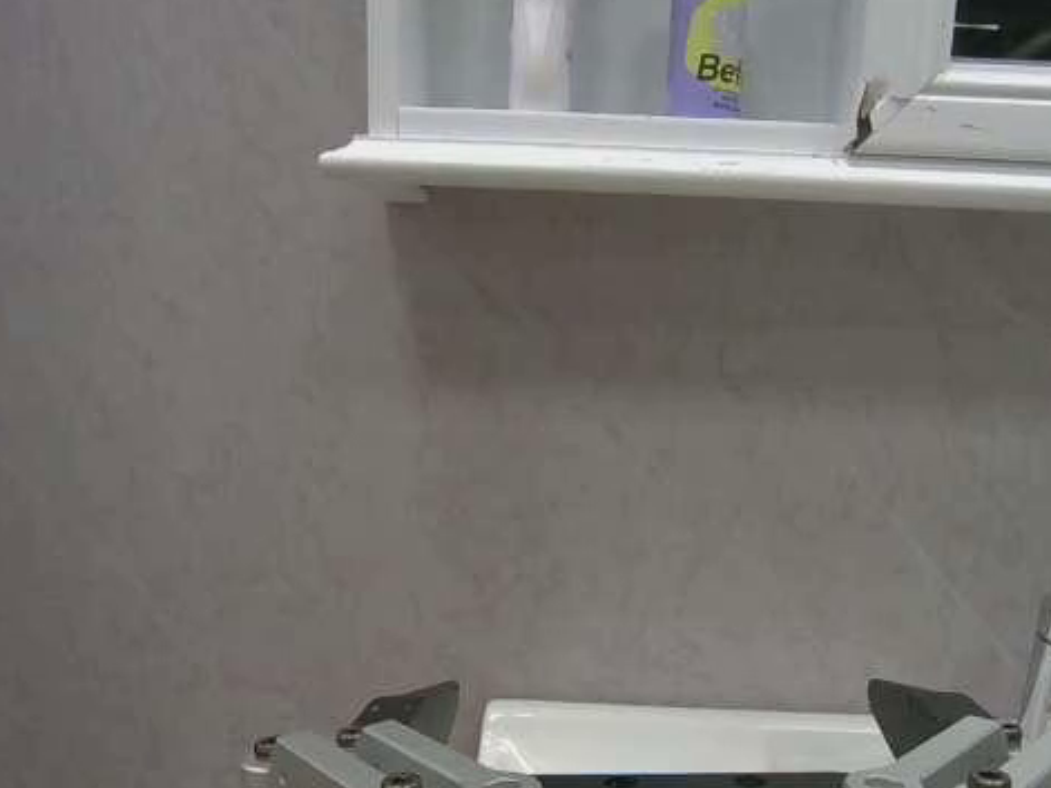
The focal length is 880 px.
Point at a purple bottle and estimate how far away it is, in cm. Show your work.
Location: (710, 36)
Edges: (673, 31), (742, 35)
Size in the image = √((742 − 673)² + (35 − 31)²) = 69 px
True size ≈ 3.9 cm
Distance = focal length × true size / size in the image = 880 × 3.9 / 69 = 49.7 cm
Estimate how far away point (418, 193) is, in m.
0.579
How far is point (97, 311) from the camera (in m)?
0.619
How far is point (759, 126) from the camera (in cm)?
48.5
